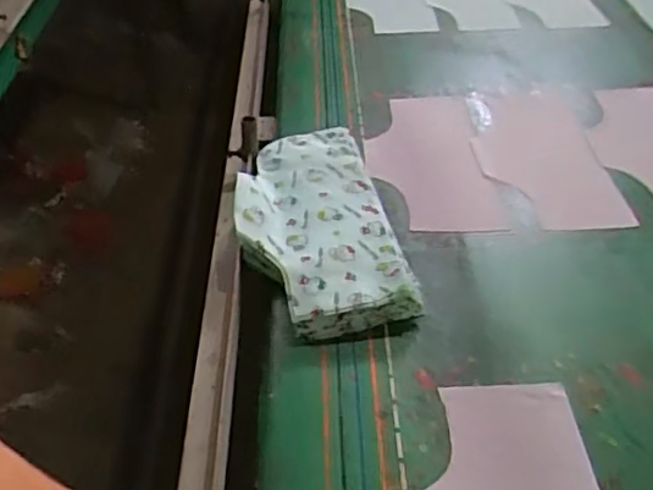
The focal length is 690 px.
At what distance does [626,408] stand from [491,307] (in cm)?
15.4

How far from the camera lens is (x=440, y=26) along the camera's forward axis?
1207 mm

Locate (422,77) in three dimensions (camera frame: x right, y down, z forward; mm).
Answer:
(145, -252, 1035)

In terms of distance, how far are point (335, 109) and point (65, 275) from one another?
53.42 inches

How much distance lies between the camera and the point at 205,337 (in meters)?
0.703

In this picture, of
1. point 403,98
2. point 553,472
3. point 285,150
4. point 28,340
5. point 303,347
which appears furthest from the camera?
point 28,340

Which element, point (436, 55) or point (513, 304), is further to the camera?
point (436, 55)

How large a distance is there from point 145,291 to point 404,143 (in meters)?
1.382

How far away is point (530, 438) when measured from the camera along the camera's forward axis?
0.584 metres

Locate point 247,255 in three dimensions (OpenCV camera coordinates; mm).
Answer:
(-86, 12, 749)

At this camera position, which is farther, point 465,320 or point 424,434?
point 465,320

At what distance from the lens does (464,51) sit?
1.103 m

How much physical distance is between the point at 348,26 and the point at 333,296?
2.159 feet

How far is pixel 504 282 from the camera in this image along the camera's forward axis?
28.13 inches

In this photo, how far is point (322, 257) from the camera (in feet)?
2.369

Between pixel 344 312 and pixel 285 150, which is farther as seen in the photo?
pixel 285 150

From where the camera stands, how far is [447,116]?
0.961 meters

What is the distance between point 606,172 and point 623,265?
17.1 centimetres

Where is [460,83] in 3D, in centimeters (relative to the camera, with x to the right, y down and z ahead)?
(19.9, -23.9, 102.0)

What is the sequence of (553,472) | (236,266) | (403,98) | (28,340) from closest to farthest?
1. (553,472)
2. (236,266)
3. (403,98)
4. (28,340)

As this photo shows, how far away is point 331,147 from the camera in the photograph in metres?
0.880

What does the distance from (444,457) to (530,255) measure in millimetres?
262

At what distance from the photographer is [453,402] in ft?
2.040
